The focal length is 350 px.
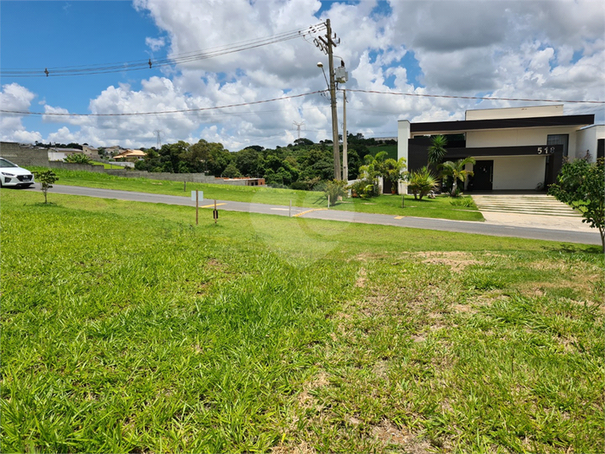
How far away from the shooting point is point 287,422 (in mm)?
2199

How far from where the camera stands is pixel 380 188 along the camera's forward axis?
29859 millimetres

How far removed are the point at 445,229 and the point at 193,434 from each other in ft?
50.3

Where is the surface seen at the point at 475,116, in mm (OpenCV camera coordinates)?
(17383, -11078, 35375)

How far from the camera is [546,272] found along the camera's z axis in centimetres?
493

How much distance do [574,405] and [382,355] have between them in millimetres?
1268

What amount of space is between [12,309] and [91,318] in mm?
787

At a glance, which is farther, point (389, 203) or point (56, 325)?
point (389, 203)

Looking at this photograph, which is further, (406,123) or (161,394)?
(406,123)

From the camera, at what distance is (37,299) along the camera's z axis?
3.64 m

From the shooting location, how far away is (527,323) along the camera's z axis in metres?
3.32

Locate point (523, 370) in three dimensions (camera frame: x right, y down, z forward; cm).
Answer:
(164, 106, 260)

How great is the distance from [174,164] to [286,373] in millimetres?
61335

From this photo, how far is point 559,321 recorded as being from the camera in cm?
328

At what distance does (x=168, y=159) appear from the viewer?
59406 mm

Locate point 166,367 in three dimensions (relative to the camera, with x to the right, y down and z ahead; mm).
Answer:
(-1018, 1056, 2641)

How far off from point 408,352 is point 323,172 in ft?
160

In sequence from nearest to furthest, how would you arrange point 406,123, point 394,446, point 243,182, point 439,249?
point 394,446
point 439,249
point 406,123
point 243,182

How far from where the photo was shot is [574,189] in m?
10.3

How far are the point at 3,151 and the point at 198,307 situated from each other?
38558 millimetres

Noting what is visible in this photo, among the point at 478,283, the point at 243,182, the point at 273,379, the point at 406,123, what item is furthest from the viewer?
the point at 243,182

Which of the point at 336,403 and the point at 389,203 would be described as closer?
the point at 336,403

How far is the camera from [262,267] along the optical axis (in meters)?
5.18
